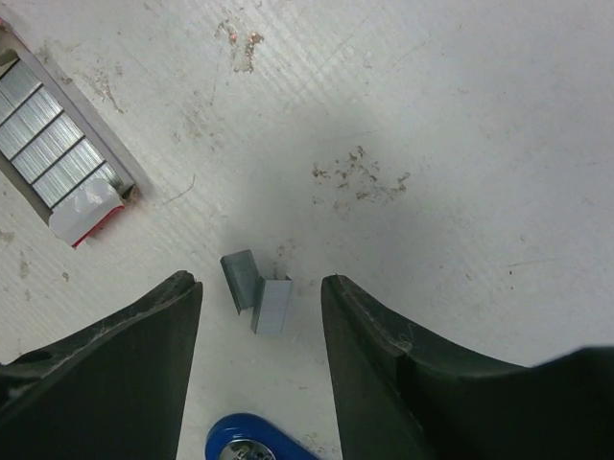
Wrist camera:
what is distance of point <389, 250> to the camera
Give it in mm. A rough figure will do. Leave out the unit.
177
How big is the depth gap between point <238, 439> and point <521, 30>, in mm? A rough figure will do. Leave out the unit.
31
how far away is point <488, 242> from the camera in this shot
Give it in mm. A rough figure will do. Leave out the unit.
176
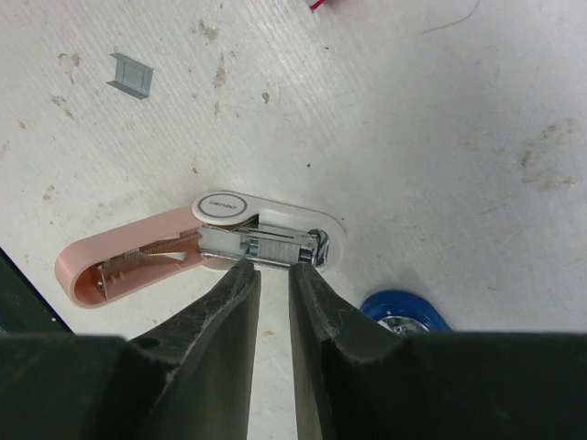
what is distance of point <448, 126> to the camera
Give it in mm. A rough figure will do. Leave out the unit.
142
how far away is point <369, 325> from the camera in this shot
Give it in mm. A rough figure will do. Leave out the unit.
84
